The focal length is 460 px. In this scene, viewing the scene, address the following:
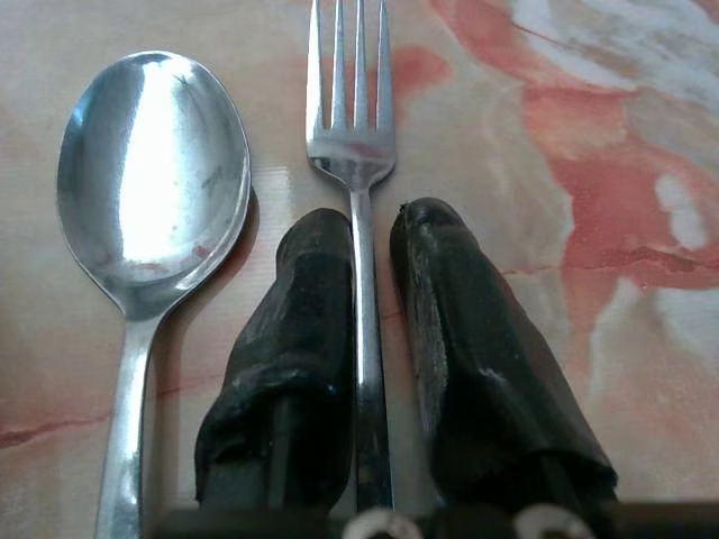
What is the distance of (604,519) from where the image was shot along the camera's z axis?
0.10m

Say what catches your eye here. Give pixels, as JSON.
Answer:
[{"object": "fork", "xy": [358, 191]}]

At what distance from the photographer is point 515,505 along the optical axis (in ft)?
0.37

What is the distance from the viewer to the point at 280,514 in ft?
0.30
